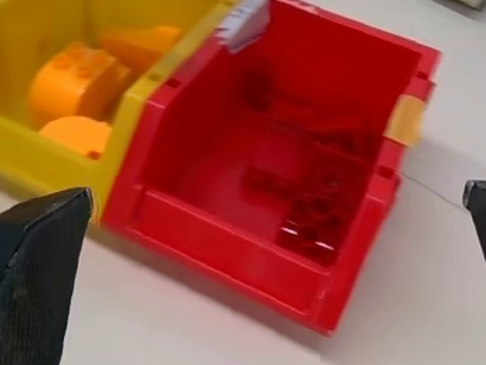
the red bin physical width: 4.4 inches
